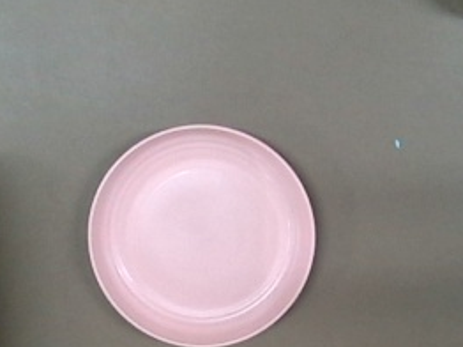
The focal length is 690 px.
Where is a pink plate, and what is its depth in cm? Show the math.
Pixel: (204, 234)
Opposite edges: (89, 237), (315, 237)
Apparent size = 315 - 89 = 226 px
True size ≈ 20.0 cm
Depth = focal length · true size / apparent size = 690 · 20.0 / 226 = 61.1 cm
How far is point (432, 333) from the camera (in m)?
0.64
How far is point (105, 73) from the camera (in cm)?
59.6
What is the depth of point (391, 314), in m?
0.63
